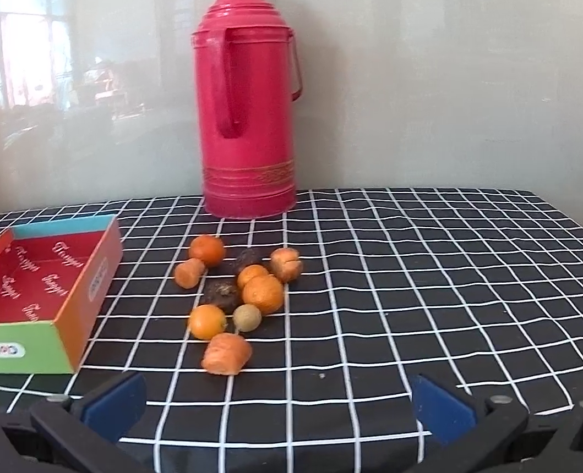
is the surface at (347,405) further away than 0.2 m from cam
[A] No
[B] Yes
Answer: B
Please estimate how far the surface at (347,405) lies from the surface at (254,466).
[A] 0.04 m
[B] 0.36 m
[C] 0.08 m
[D] 0.17 m
Answer: C
How far does the surface at (182,156) lie from the point of view of this shot?
[A] 0.46 m
[B] 0.72 m
Answer: B
From where this photo was taken, how far away is the surface at (115,246)?
[A] 0.47 m
[B] 0.96 m
Answer: A
Measured from the camera, is the surface at (254,466) farther than the surface at (435,213)?
[A] Yes
[B] No
Answer: B
The surface at (293,418) is less than 0.1 m from camera, true?
[A] No
[B] Yes
Answer: A
For this image, determine the depth of the surface at (577,319).
[A] 0.56 m
[B] 1.37 m
[C] 0.35 m
[D] 0.87 m
Answer: C
Kindly provide the distance between the surface at (435,213) and the surface at (293,418).
[A] 0.67 m
[B] 0.45 m
[C] 0.31 m
Answer: B
